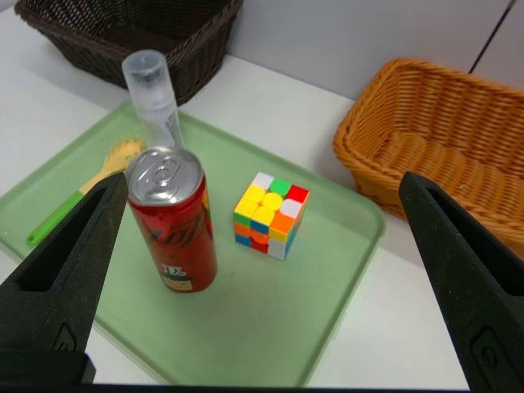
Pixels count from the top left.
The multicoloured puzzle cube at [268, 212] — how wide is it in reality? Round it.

Roughly 6 centimetres.

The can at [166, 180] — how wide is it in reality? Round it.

Roughly 5 centimetres.

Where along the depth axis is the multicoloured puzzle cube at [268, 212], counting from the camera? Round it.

Around 33 centimetres.

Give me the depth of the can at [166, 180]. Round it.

About 24 centimetres from the camera.

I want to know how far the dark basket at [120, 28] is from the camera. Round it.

63 centimetres.

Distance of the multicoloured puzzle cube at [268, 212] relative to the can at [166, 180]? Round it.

approx 12 centimetres

